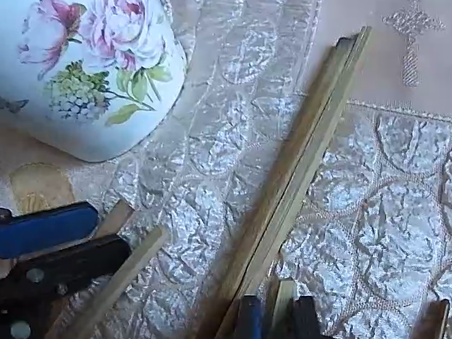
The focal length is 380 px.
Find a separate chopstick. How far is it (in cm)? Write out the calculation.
Pixel: (301, 155)
Edges: (264, 193), (299, 210)
Span in pixels = √((299 − 264)² + (210 − 193)²) = 39 px
True span ≈ 1.5 cm
Distance from the camera = focal length × true span / span in pixels = 380 × 1.5 / 39 = 14.6 cm
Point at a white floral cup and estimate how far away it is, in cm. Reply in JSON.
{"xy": [58, 43], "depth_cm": 11.6}
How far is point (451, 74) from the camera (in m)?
0.136
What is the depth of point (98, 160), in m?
0.189
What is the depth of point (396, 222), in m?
0.127
